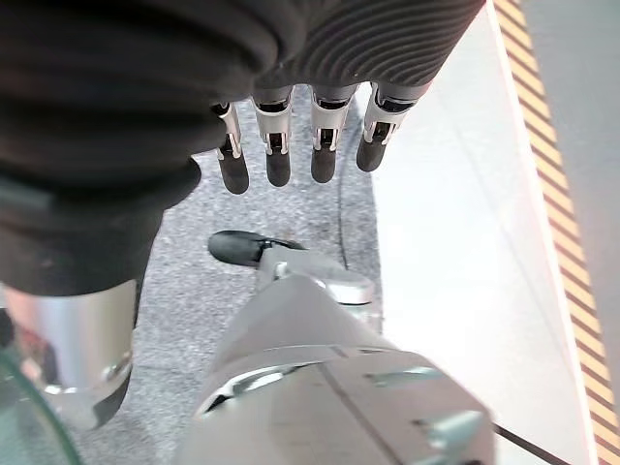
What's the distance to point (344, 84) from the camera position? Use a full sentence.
The camera sees point (344, 84) at a depth of 3.8 inches.
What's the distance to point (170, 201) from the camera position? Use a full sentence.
The camera sees point (170, 201) at a depth of 2.4 inches.
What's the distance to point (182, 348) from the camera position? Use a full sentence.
The camera sees point (182, 348) at a depth of 24.0 inches.
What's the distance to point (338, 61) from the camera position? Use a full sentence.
The camera sees point (338, 61) at a depth of 3.3 inches.
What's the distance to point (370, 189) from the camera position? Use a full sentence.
The camera sees point (370, 189) at a depth of 27.2 inches.
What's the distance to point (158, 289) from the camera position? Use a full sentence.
The camera sees point (158, 289) at a depth of 23.9 inches.
